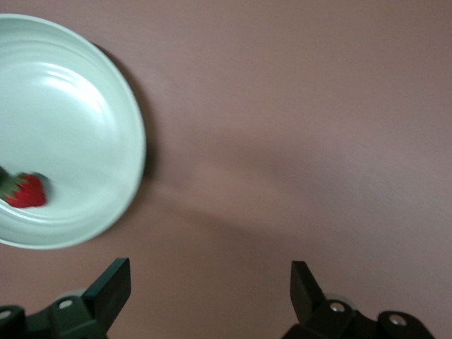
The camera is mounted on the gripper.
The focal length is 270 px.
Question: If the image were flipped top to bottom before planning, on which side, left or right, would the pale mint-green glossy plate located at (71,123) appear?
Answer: left

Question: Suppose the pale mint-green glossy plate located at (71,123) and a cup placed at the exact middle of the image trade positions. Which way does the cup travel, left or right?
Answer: left

